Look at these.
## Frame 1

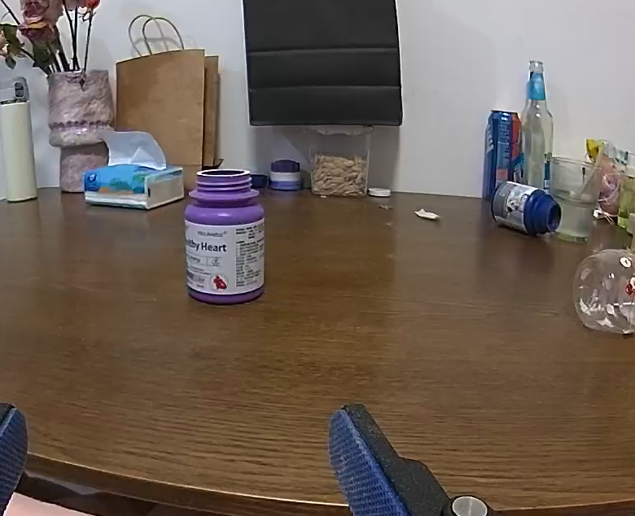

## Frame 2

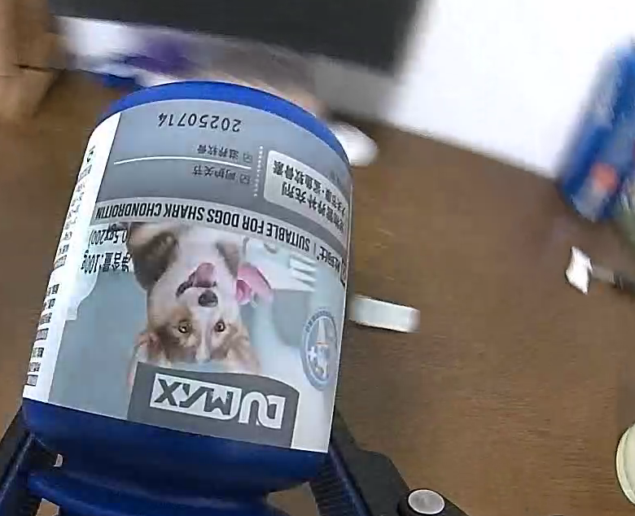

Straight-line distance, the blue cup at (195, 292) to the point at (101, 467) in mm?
36
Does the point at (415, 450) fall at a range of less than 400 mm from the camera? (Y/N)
Y
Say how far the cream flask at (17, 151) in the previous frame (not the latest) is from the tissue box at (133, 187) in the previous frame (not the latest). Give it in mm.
280
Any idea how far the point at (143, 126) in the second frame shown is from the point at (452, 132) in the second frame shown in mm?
404
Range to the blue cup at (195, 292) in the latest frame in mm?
85
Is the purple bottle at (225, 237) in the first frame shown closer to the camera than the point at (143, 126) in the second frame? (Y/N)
N
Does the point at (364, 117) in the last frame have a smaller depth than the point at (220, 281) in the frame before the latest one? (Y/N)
N
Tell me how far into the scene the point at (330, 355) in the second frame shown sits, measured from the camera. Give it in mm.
100
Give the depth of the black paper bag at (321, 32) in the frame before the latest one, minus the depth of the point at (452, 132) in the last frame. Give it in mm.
285
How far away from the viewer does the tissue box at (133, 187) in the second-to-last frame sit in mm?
695
